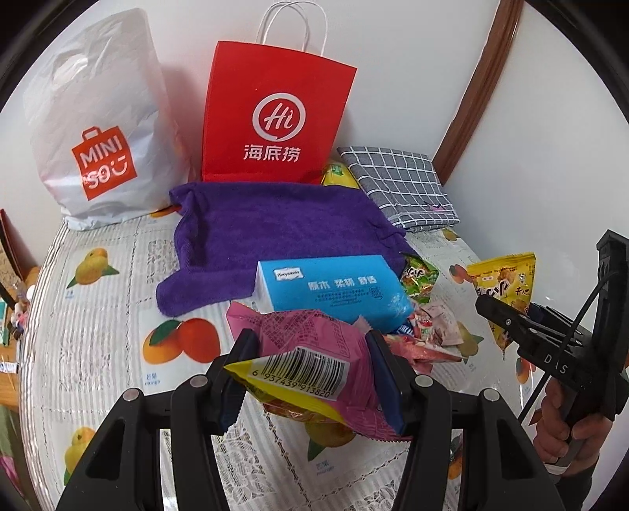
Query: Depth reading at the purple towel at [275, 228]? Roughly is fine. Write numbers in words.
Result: Thirty-six centimetres
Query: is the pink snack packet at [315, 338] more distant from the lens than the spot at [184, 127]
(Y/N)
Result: N
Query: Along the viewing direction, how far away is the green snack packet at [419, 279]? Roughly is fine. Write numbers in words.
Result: Thirty centimetres
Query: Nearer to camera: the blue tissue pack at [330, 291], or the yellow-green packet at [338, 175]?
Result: The blue tissue pack
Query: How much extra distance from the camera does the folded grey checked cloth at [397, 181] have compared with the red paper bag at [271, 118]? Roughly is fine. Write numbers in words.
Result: Twenty-two centimetres
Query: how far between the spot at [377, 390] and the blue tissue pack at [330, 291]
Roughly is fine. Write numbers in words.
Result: Fourteen centimetres
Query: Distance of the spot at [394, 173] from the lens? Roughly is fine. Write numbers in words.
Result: Fifty-four centimetres
